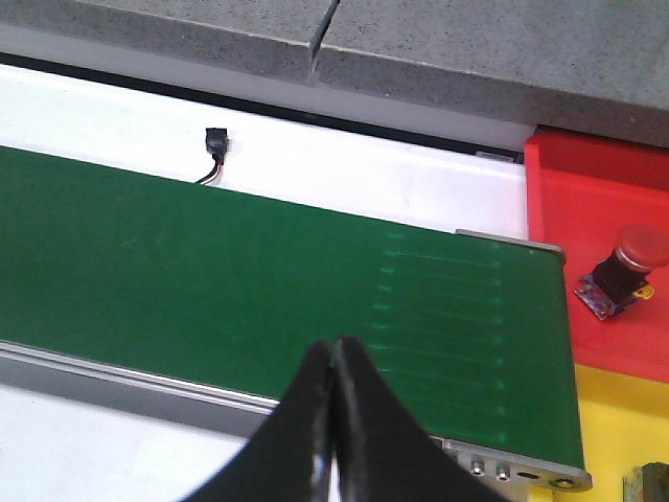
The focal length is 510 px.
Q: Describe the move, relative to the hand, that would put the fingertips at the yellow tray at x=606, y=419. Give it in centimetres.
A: right 18.6; down 17.2; forward 19.6
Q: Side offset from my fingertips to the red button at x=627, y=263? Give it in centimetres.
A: right 20.6
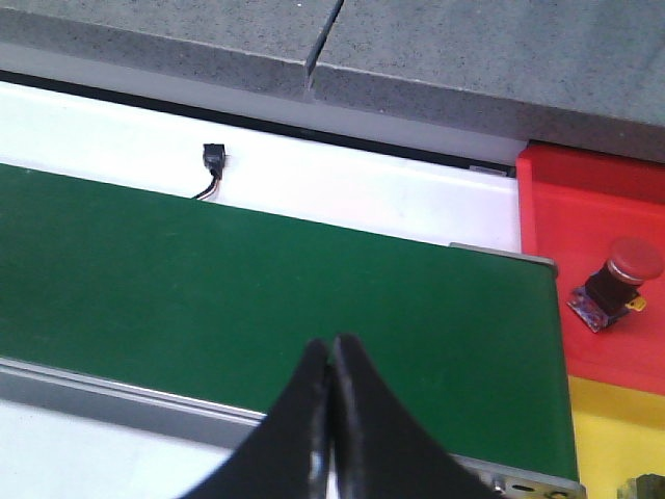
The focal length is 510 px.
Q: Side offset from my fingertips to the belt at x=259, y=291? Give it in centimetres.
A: left 5.1
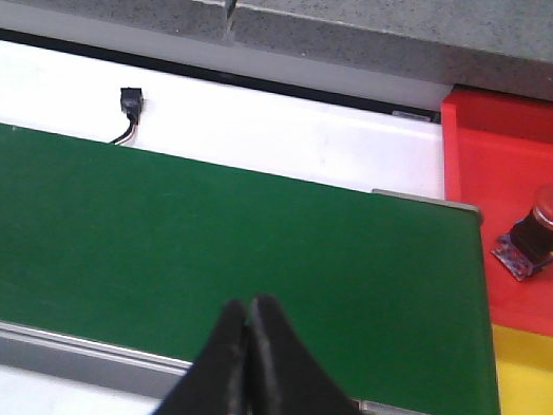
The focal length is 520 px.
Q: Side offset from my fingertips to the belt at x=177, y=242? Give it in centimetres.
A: left 4.9
